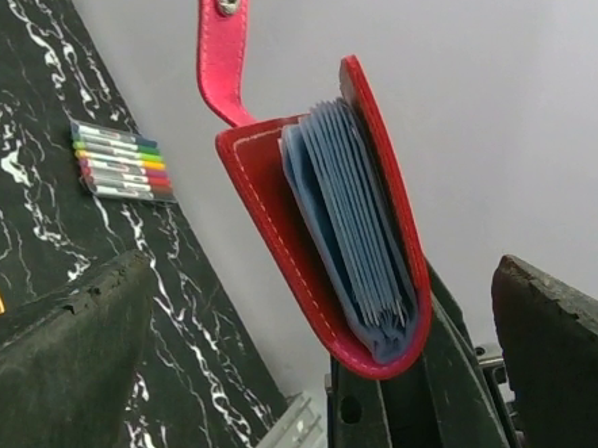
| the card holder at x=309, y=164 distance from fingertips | 2.5 cm. |
